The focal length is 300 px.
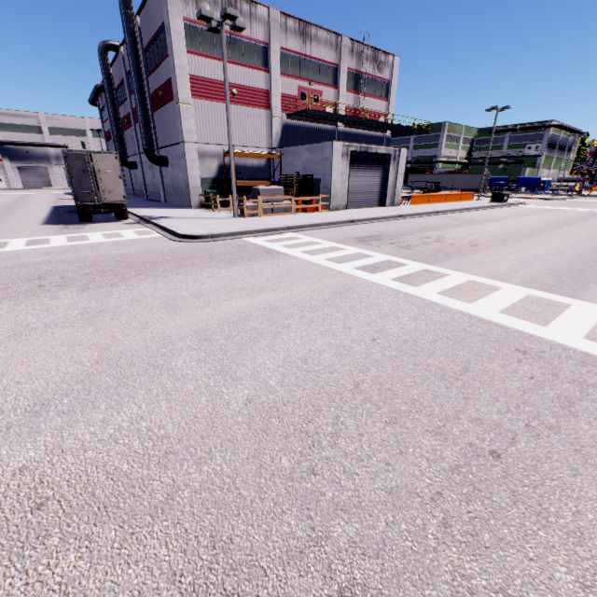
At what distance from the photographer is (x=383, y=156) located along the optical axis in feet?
84.4

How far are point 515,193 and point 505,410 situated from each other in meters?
66.9

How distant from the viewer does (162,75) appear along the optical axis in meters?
23.7

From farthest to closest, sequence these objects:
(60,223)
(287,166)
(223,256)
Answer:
1. (287,166)
2. (60,223)
3. (223,256)

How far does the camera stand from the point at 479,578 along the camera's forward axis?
212 cm

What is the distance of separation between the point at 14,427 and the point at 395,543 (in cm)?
412

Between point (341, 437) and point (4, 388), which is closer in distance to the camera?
point (341, 437)

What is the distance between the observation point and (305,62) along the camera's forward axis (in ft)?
88.7

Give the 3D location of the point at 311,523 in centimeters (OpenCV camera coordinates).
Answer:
(10, 185, 245)

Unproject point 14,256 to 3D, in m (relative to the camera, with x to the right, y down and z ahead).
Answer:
(-10.11, -1.51, 10.62)

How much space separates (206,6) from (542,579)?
30.8m

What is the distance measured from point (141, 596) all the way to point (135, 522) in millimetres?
540

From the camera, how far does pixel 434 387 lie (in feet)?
13.4

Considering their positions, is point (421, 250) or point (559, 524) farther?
point (421, 250)

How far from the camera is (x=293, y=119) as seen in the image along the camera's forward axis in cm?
2766

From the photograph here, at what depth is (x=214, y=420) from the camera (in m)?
3.49

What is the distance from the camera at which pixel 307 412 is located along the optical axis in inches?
142

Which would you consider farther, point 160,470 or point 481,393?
point 481,393

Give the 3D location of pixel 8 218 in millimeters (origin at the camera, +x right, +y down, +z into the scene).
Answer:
(-19391, -5340, 19984)

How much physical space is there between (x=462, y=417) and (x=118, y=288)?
786 centimetres

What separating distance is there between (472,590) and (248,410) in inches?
97.8

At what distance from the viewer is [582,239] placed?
14.5 meters

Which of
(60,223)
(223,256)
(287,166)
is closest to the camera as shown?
(223,256)
